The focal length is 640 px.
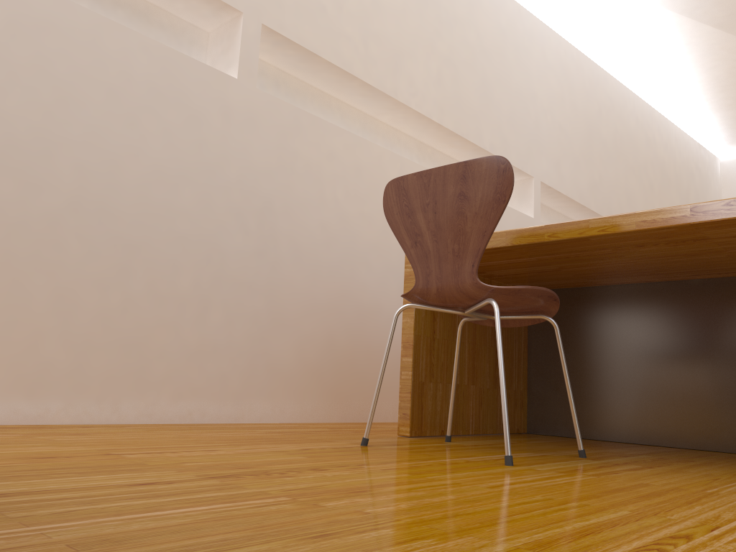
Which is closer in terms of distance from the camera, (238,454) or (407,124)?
(238,454)

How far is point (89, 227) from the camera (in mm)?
1847

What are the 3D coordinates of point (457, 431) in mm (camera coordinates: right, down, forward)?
(298, 518, 2121)

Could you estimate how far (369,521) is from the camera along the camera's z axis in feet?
2.29

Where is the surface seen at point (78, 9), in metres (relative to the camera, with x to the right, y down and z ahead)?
(-0.85, -0.78, 1.87)

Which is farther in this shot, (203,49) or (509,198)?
(203,49)

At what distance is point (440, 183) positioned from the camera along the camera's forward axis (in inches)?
61.3

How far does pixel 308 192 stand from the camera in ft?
8.21

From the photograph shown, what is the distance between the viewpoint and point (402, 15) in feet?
9.99

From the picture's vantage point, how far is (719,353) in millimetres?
2055

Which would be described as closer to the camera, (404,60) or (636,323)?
(636,323)

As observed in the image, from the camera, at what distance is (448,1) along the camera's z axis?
335 centimetres

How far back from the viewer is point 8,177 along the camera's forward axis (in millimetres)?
1697

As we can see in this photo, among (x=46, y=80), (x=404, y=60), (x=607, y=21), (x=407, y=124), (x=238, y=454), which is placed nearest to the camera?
(x=238, y=454)

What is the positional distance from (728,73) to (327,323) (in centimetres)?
499

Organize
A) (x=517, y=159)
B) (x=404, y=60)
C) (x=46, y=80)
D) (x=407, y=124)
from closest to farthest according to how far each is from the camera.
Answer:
(x=46, y=80) < (x=404, y=60) < (x=407, y=124) < (x=517, y=159)

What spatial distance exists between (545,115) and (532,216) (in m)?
0.73

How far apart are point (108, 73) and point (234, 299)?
813 millimetres

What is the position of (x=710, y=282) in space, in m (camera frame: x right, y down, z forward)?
(1.13, 0.02, 2.11)

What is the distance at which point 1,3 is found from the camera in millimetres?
1716

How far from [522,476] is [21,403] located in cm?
130

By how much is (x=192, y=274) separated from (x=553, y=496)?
146 centimetres

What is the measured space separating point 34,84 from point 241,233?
780mm
